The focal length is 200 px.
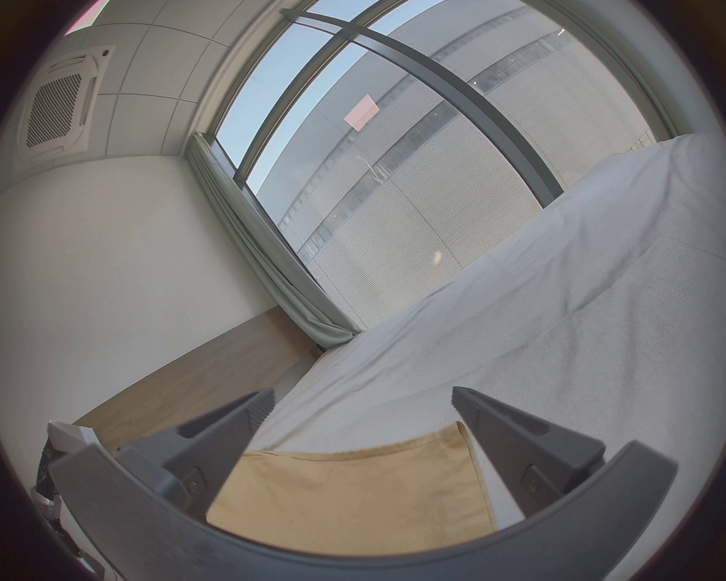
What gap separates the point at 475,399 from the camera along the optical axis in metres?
0.07

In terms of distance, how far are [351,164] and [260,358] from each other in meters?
1.23

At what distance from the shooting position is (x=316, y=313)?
3.955ft

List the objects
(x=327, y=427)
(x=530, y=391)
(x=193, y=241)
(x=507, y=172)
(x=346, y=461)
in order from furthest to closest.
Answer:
1. (x=193, y=241)
2. (x=507, y=172)
3. (x=327, y=427)
4. (x=346, y=461)
5. (x=530, y=391)

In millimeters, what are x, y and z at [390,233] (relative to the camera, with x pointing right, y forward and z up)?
(160, 1034, 316)

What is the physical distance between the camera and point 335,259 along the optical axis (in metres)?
1.22

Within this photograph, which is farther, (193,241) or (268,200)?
(268,200)

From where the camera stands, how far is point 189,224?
111.3cm

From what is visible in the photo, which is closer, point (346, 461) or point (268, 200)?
point (346, 461)

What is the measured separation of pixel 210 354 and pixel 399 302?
107.2 centimetres

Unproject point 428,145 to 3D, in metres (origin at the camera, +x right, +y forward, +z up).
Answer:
(0.341, 0.822, 0.742)

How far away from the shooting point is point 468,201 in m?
0.83

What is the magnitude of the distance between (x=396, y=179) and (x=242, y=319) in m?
1.21

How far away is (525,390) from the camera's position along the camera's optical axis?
0.528 ft

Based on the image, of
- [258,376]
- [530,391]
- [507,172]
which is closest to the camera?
[530,391]

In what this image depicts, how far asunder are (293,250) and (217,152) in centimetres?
136.5

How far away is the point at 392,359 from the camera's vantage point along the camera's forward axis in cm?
50.8

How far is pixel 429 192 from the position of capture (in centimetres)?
89.3

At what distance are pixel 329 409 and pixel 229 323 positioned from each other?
90.5 centimetres

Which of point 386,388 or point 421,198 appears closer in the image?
point 386,388

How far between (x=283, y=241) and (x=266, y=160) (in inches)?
27.04

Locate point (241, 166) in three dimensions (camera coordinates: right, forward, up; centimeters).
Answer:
(-98.8, 129.3, 103.3)

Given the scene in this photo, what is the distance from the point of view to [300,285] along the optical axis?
1192 mm
